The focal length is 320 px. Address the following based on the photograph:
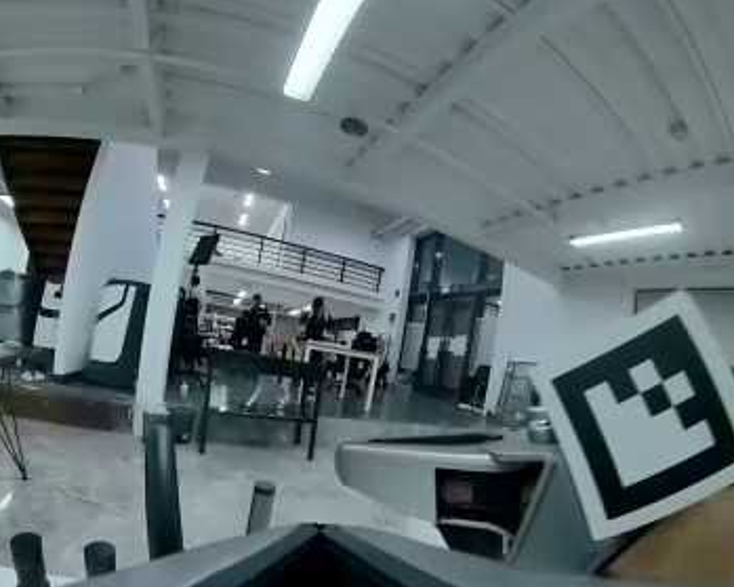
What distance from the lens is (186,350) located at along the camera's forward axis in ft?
11.343

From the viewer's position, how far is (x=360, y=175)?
3375 millimetres

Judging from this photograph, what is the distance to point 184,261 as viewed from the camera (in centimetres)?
251.9

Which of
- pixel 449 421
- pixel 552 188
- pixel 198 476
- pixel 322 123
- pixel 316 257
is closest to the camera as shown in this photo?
pixel 198 476

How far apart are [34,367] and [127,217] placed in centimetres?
196.4

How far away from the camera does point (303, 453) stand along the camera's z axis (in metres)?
2.615

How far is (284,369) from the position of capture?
2.453 meters

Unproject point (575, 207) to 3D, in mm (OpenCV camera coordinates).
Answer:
(2163, -964, 3167)

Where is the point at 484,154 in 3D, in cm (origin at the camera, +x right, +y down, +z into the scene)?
(106.1, -126.5, 284.8)

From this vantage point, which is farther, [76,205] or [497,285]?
[497,285]

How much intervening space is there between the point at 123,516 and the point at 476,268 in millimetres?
6135

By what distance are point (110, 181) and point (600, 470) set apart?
380.3 centimetres

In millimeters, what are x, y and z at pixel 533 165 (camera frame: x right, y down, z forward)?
(1511, -1203, 2826)

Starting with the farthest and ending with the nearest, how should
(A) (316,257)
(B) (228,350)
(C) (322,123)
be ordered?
(A) (316,257) → (C) (322,123) → (B) (228,350)

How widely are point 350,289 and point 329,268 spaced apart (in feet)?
1.774

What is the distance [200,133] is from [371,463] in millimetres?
3344

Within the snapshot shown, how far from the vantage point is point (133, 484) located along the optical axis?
132.3 cm

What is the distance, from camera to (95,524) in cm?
87.1

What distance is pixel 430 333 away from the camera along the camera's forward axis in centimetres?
601.8

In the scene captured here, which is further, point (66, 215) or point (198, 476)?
point (66, 215)

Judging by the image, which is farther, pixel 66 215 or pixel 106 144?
pixel 66 215

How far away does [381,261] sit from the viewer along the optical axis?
6117 mm

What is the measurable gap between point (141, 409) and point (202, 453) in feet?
2.135
